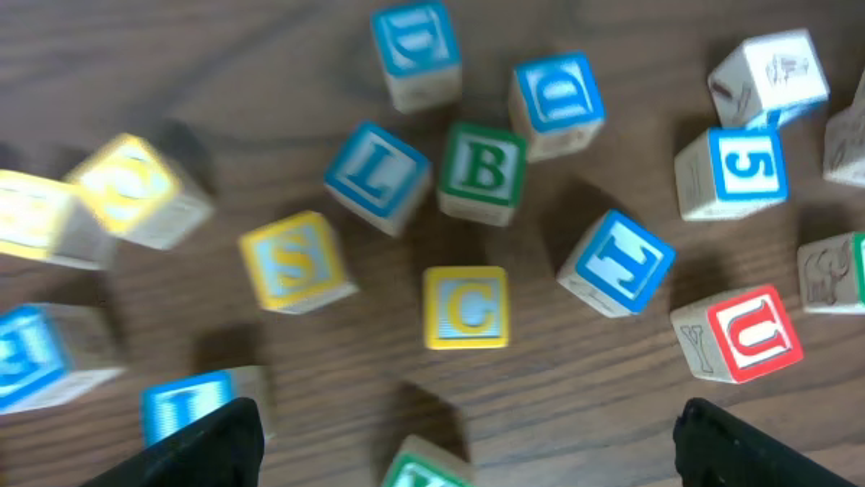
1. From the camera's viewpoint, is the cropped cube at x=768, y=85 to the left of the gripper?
nope
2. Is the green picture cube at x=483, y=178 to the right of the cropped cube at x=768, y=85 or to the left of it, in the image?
left
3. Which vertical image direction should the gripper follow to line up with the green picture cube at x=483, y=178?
up
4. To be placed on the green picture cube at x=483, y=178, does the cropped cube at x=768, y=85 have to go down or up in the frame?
down
